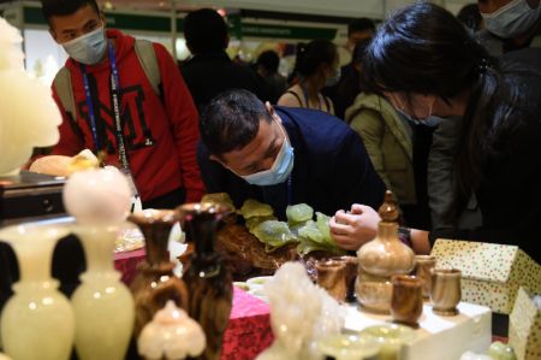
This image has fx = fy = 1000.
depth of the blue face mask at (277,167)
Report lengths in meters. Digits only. 2.62
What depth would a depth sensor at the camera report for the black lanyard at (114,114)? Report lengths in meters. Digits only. 2.99
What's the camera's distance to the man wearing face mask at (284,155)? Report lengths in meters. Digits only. 2.63
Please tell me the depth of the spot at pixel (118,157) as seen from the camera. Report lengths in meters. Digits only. 2.99
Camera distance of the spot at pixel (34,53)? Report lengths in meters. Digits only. 4.07
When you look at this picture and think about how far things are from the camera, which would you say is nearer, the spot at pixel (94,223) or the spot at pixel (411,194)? spot at pixel (94,223)
